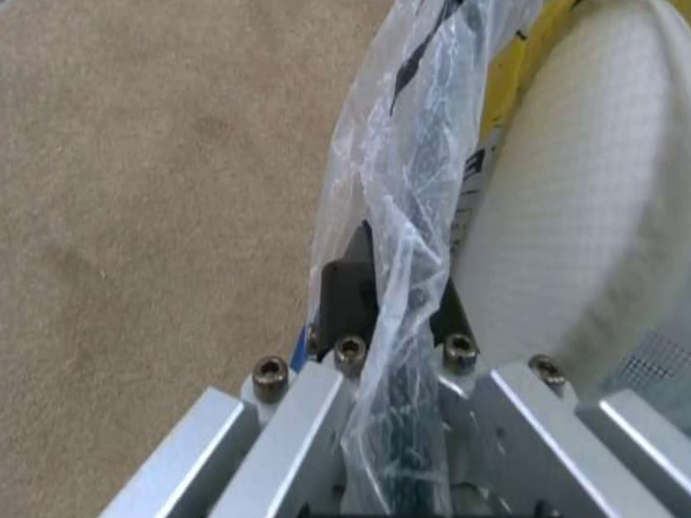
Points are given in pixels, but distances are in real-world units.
The Euclidean distance from the point at (x=176, y=242) to the point at (x=84, y=13) measures 0.298 meters.
Of the point at (x=56, y=248) and the point at (x=48, y=451), the camera is farther from the point at (x=56, y=248).
The offset in depth of the point at (x=34, y=0) relative to the point at (x=234, y=372) is 0.095 meters.
Ranking the point at (x=84, y=13) and the point at (x=176, y=242) by depth, the farther comes out as the point at (x=84, y=13).
The picture puts the point at (x=240, y=155) at a depth of 0.531 meters.
Measured point to point, the point at (x=240, y=155) and the point at (x=34, y=0) are 0.326 meters apart.
